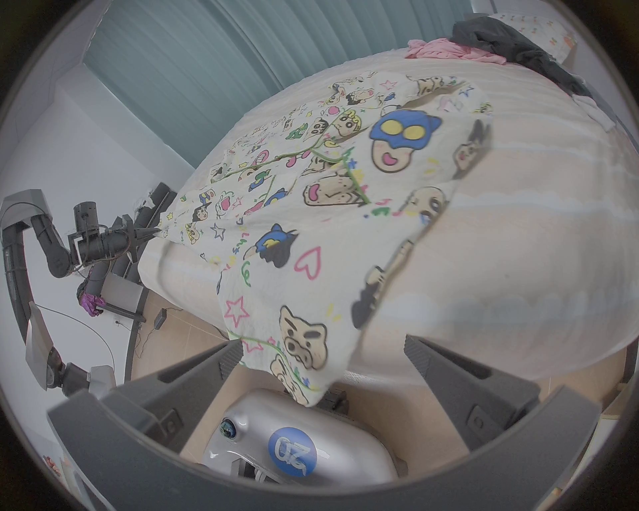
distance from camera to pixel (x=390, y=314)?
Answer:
9.2 cm.
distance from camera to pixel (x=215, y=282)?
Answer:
18.7 cm.
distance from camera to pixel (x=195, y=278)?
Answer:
21.1 cm.
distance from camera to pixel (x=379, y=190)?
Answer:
11.0 cm.
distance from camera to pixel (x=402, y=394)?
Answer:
37.1 cm.
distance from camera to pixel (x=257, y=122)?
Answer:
55.0 cm.
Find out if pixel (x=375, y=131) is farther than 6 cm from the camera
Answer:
Yes.
